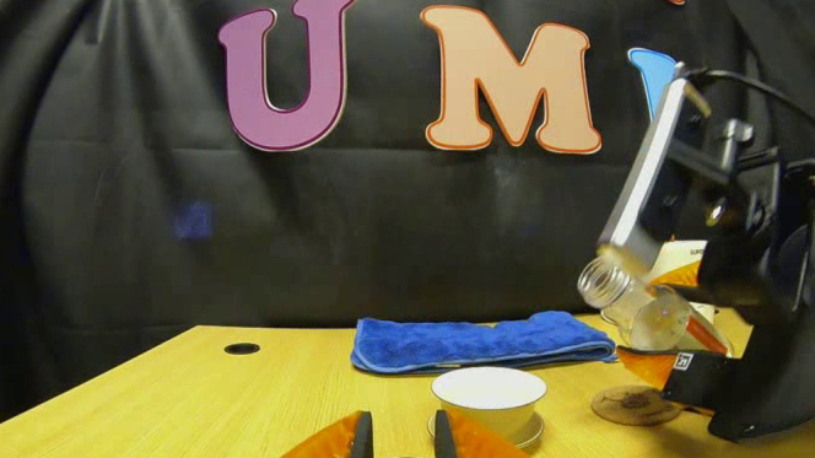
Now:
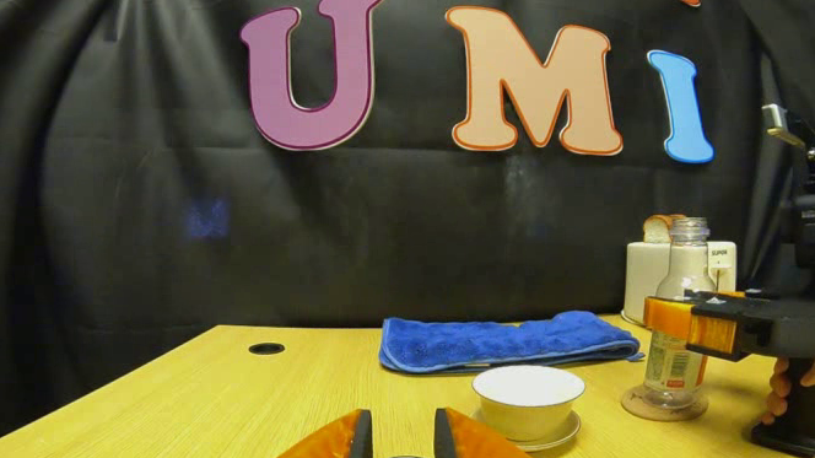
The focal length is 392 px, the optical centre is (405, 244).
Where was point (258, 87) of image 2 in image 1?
[234, 89]
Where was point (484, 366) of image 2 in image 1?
[453, 367]
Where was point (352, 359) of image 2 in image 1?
[326, 359]
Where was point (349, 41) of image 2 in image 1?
[322, 41]
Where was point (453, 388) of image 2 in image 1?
[420, 389]
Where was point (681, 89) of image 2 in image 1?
[662, 86]
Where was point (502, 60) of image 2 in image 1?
[477, 59]
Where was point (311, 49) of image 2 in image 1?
[286, 50]
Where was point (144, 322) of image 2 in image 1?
[124, 323]
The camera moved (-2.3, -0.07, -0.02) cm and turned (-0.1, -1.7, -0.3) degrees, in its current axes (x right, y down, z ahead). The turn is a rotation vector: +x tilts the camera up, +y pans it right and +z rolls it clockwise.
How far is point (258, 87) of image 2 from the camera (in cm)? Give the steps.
In image 1: (234, 89)
Lens distortion: too large to triangulate
Depth by eye ≈ 59.9 cm
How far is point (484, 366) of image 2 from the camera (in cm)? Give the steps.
In image 1: (453, 367)
Lens distortion: too large to triangulate
Depth by eye ≈ 44.1 cm
